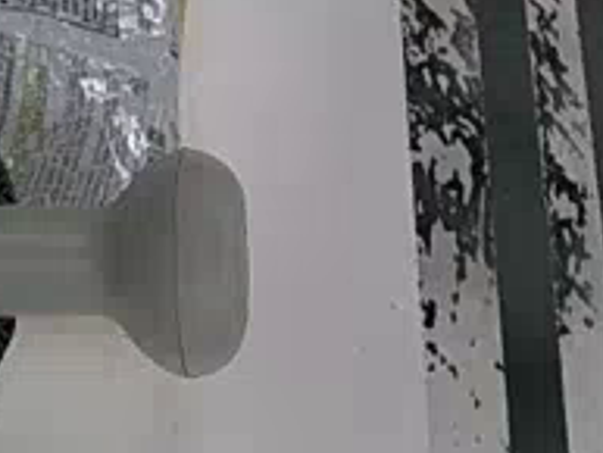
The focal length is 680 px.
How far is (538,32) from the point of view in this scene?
8.402 feet

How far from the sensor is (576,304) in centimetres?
233.8

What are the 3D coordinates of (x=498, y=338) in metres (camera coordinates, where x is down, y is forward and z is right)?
(0.321, 1.980, 0.549)

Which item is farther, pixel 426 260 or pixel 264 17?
pixel 426 260

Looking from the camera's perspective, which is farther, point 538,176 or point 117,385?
point 538,176

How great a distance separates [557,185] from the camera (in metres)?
2.415

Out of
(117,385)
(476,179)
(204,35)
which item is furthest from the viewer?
(476,179)

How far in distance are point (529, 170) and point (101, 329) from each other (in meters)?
2.158

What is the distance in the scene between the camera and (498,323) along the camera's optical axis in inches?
78.64

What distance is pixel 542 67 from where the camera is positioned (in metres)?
2.517

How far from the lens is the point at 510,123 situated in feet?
7.485

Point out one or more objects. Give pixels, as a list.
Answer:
- scanner (179, 263)
- snack bag (76, 39)

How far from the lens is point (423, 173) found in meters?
1.885

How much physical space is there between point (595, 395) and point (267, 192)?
219.7 centimetres

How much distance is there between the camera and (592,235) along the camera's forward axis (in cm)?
252.8

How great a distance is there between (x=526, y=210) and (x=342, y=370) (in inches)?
75.66

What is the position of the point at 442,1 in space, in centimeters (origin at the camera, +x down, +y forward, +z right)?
(-67.7, 213.4, 41.4)

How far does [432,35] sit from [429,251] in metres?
0.661
